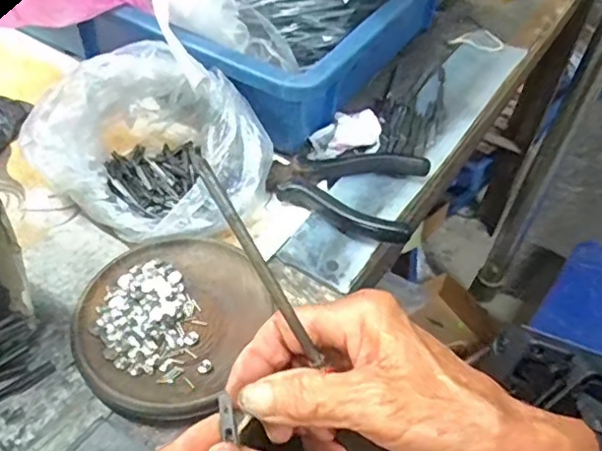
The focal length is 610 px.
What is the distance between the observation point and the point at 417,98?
49.7 centimetres

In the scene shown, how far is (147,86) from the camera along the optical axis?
38.6cm

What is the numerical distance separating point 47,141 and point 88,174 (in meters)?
0.031

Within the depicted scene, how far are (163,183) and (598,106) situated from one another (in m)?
1.534

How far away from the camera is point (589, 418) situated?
0.832 feet

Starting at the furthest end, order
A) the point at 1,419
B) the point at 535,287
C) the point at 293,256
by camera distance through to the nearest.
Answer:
the point at 535,287, the point at 293,256, the point at 1,419

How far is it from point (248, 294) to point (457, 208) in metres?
1.004

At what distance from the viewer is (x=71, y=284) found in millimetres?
364

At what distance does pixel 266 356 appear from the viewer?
0.847ft

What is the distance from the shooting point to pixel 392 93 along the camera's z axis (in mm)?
511

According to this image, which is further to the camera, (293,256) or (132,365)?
(293,256)

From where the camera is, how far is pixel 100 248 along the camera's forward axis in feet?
1.264

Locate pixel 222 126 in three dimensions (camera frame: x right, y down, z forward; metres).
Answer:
(-0.053, -0.066, 0.407)

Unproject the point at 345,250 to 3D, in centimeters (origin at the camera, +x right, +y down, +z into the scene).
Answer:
(2.8, 1.6, 38.9)

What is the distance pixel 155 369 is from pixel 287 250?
0.114 metres

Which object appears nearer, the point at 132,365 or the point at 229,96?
the point at 132,365

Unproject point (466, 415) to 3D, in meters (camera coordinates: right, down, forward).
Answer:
(0.061, 0.070, 0.223)

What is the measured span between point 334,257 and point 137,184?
0.144 meters

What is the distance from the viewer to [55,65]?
1.687 feet

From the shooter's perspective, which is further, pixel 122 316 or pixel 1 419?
pixel 122 316

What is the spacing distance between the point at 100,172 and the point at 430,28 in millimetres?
357

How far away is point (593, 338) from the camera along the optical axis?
1003mm

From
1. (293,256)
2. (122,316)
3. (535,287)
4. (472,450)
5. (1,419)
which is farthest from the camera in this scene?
(535,287)
